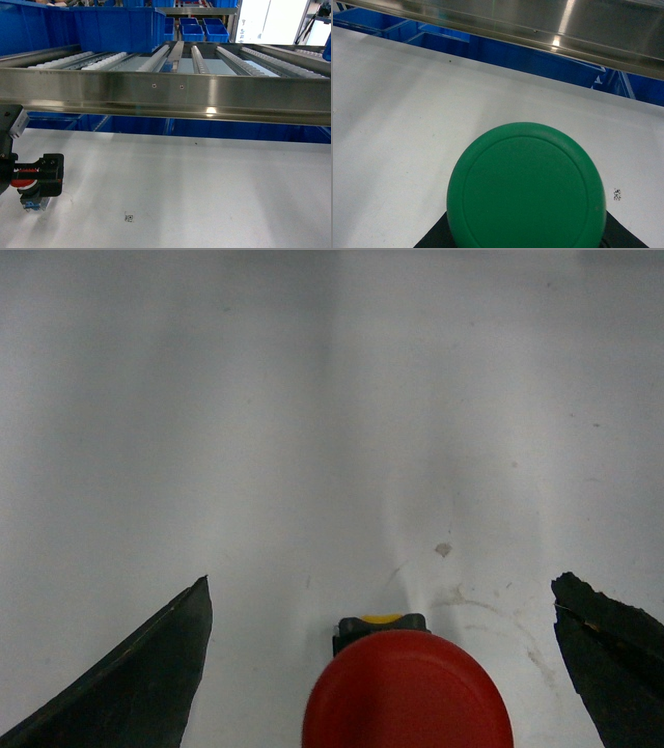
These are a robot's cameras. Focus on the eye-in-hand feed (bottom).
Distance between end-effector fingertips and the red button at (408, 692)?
2.8 cm
